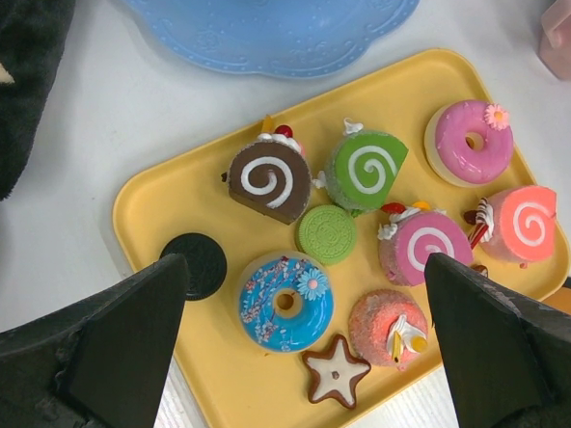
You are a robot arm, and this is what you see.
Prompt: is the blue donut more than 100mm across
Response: No

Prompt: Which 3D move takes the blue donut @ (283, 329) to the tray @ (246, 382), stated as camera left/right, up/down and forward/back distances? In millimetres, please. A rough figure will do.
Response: left by 27 / down by 42 / forward by 19

